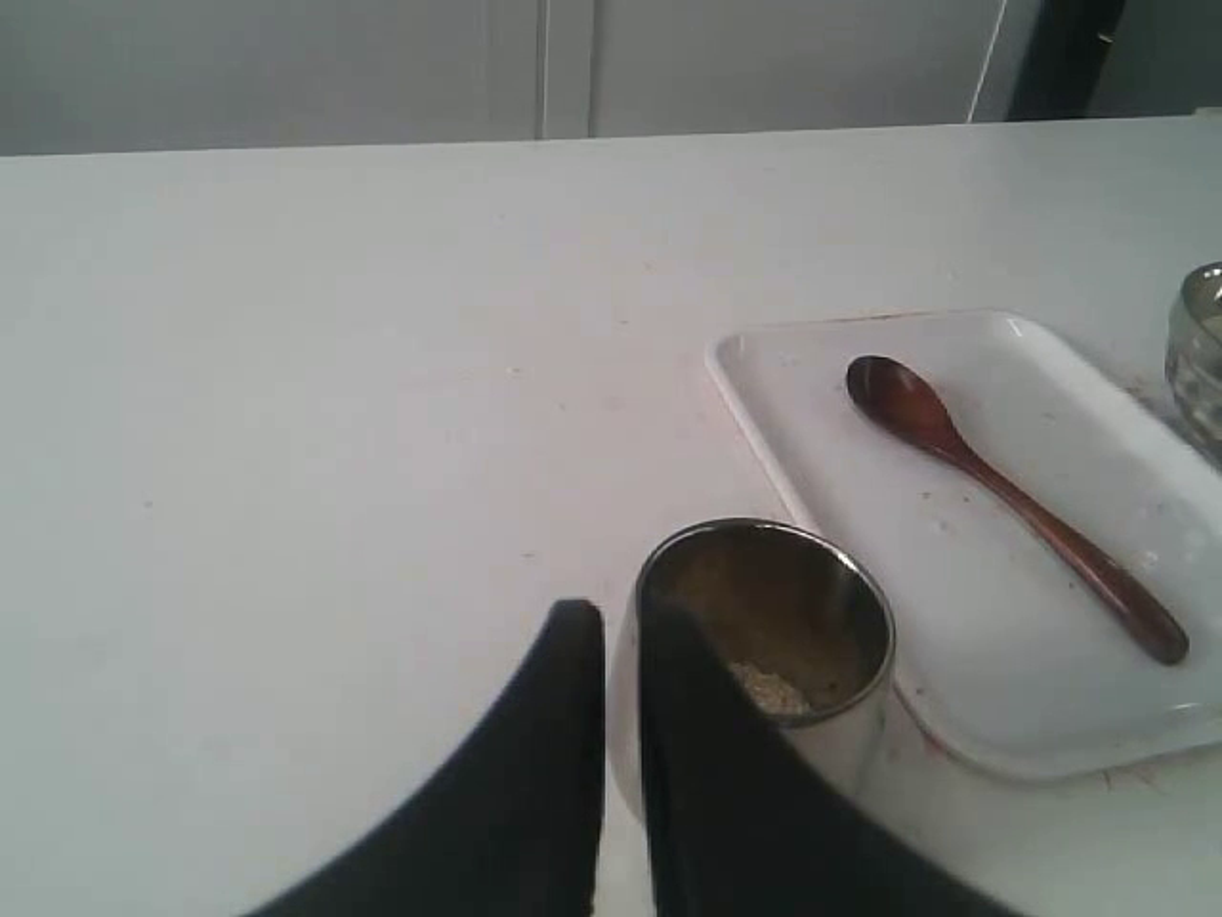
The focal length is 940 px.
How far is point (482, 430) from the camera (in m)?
0.486
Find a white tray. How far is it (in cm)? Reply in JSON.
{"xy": [1016, 667], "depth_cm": 39.8}
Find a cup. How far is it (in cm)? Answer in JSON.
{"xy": [791, 612], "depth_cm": 34.4}
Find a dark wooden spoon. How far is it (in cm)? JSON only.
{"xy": [892, 396], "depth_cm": 50.5}
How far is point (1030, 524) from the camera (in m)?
0.457
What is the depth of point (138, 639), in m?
0.384
